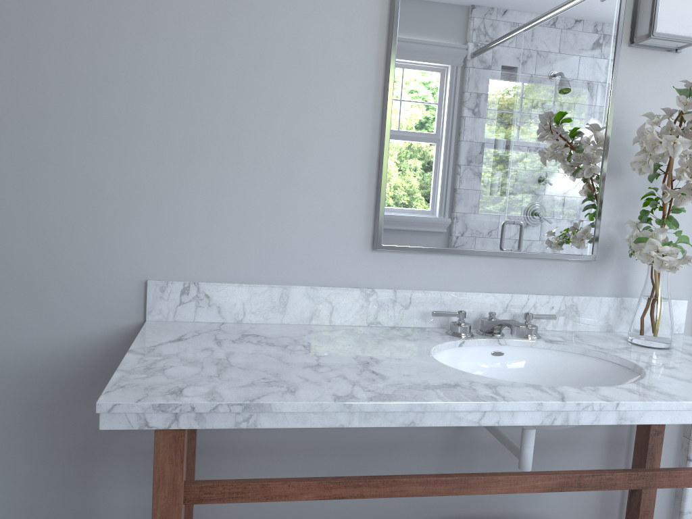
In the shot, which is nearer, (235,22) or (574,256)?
(235,22)

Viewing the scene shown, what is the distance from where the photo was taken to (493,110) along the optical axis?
1710 millimetres

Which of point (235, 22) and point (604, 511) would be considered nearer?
point (235, 22)

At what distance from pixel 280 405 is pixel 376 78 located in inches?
39.0

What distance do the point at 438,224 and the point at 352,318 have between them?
366mm

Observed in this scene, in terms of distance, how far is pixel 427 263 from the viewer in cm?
175

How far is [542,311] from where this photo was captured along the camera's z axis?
182 centimetres

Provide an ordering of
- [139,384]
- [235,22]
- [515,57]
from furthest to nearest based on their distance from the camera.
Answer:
[515,57], [235,22], [139,384]

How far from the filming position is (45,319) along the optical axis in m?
1.57

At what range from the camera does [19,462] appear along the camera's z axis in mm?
1604

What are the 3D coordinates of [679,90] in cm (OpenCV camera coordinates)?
(84, -43, 151)

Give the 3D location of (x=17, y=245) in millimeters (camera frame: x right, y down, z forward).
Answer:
(-842, -36, 1538)

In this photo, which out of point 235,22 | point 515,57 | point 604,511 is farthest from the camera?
point 604,511

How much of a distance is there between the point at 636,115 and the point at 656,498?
4.14 ft

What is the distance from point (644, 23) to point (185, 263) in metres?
1.48

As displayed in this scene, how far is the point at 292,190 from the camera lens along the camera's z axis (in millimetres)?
1656

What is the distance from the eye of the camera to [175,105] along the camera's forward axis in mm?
1570

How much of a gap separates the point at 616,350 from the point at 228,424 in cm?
111

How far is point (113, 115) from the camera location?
154 centimetres

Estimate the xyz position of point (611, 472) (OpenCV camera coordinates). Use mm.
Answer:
(563, 452, 1269)

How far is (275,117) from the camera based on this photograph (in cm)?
162

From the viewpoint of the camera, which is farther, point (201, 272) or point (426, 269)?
point (426, 269)

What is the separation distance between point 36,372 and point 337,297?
2.71ft
